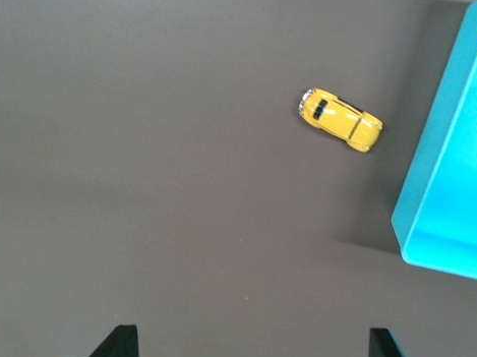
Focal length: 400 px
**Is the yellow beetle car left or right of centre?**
right

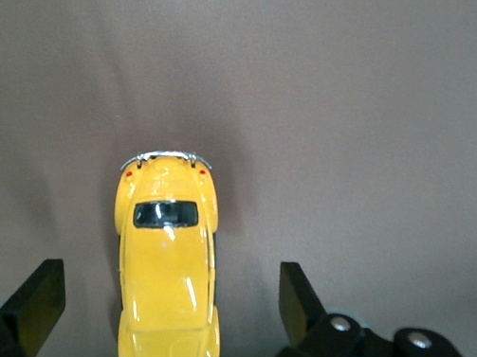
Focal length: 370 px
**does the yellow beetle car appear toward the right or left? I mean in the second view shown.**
left

